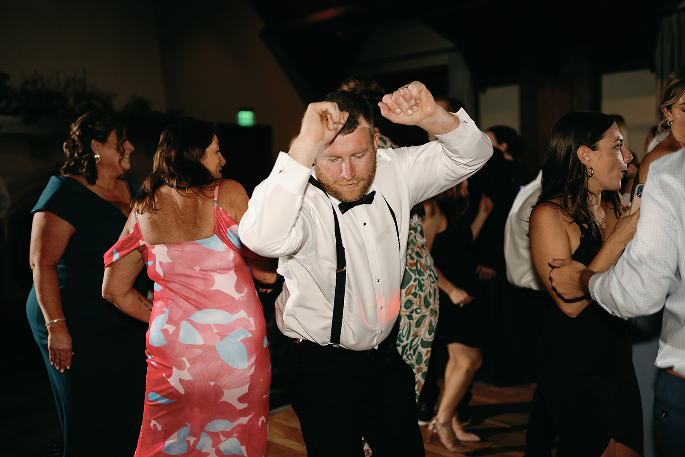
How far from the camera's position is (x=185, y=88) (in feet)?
25.1

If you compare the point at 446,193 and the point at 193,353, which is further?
the point at 446,193

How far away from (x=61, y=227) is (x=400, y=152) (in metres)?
1.47

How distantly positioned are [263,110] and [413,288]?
716cm

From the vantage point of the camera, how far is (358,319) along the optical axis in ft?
5.02

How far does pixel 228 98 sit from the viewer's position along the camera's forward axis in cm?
831

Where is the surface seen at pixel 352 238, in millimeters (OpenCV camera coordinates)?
(29, 29, 1543)

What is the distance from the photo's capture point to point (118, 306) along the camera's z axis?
2010 mm

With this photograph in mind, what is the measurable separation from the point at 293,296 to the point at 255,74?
7844 mm

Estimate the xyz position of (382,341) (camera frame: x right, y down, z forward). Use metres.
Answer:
(0.13, 0.36, 1.65)

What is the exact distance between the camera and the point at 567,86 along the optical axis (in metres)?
7.49

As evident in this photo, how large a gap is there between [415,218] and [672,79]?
111 centimetres

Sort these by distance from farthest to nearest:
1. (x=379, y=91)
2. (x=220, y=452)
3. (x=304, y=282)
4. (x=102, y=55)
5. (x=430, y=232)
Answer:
(x=102, y=55), (x=430, y=232), (x=379, y=91), (x=220, y=452), (x=304, y=282)

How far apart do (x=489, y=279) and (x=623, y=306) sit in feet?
7.80

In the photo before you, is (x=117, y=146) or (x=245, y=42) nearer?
(x=117, y=146)

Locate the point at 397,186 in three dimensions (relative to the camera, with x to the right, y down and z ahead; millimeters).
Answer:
(178, -136, 1675)

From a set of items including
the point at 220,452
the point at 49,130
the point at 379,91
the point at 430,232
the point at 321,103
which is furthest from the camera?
the point at 49,130

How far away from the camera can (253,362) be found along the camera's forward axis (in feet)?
6.06

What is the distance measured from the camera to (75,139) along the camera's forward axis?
7.79 ft

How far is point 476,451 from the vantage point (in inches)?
107

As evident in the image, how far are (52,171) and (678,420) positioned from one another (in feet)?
21.1

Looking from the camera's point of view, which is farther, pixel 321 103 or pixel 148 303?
pixel 148 303

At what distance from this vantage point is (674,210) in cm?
111
